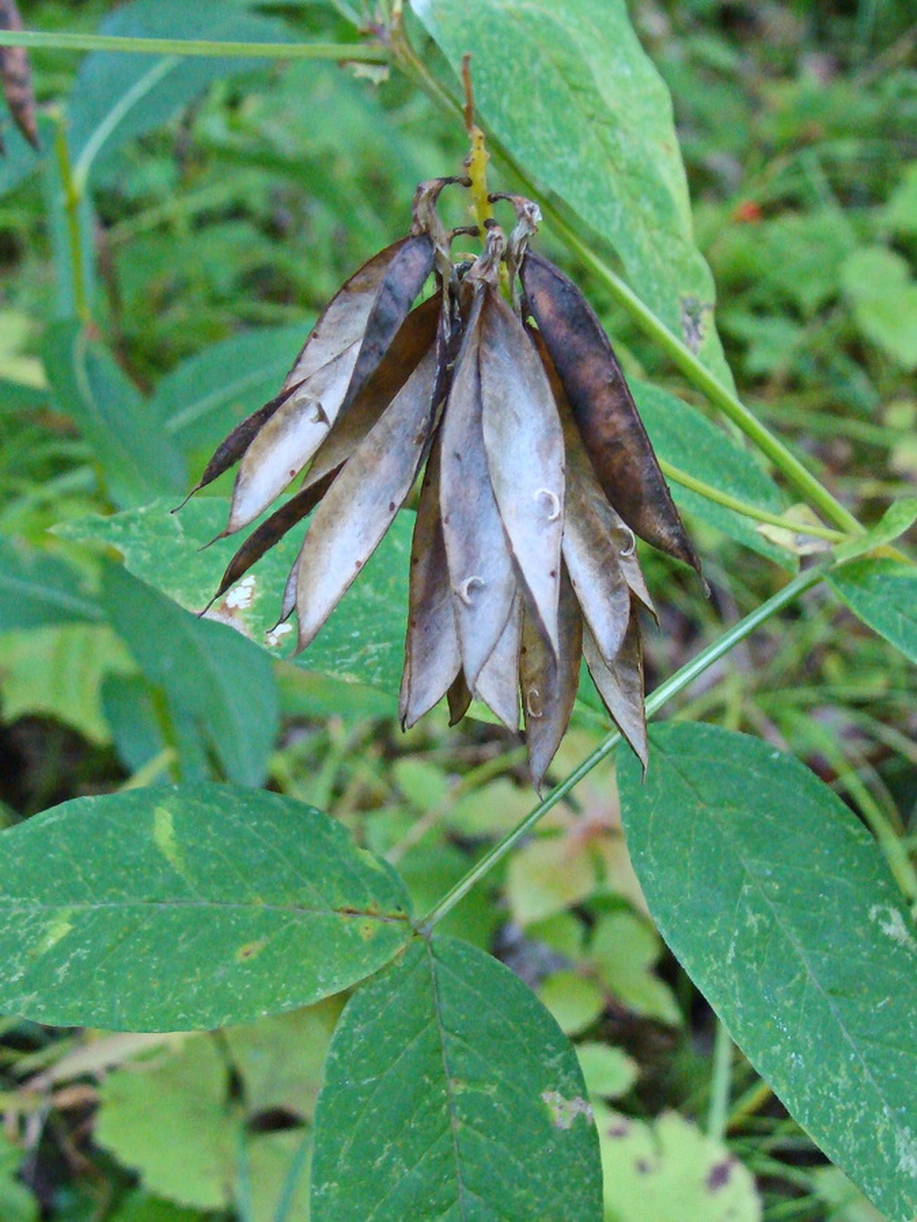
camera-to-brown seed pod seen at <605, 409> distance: 0.133 metres.
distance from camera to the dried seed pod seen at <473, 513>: 0.129 metres.
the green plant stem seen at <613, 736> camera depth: 0.162 metres.
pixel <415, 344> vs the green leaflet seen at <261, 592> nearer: Pixel <415, 344>.
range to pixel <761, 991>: 0.148 metres.
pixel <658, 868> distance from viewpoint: 0.153 metres.
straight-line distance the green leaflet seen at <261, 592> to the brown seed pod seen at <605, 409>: 0.046 metres.
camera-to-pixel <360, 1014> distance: 0.150 metres.
